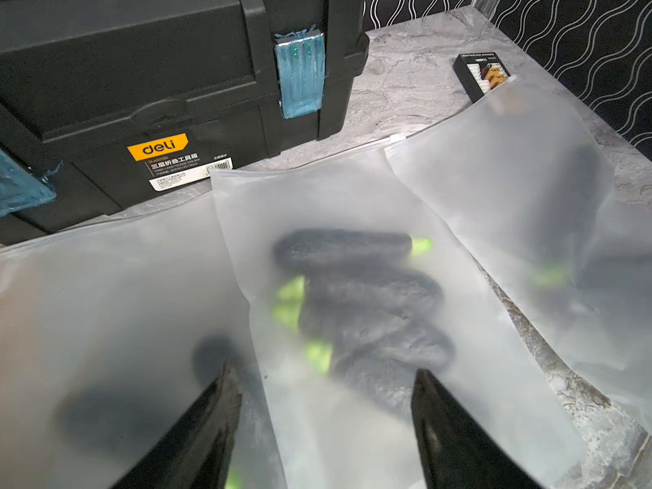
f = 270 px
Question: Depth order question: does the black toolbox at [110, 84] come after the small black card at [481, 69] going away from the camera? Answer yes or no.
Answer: no

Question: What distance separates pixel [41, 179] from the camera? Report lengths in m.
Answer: ~0.215 m

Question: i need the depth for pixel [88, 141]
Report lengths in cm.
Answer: ~21.1 cm

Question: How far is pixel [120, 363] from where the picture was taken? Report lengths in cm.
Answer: ~24.1 cm

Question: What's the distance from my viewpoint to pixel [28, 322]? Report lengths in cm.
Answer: ~24.7 cm

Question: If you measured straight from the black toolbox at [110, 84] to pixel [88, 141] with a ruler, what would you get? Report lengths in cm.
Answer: ~4.9 cm

